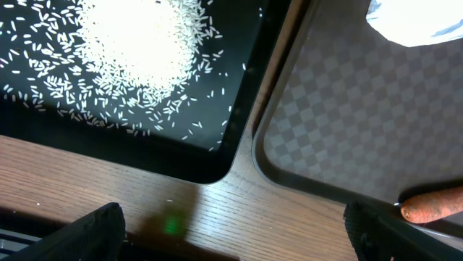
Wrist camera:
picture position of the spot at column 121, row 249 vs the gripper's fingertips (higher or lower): lower
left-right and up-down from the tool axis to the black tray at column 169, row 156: 0.063 m to the left, then 0.053 m down
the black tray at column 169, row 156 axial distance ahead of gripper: 0.128 m
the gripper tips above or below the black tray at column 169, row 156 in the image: below
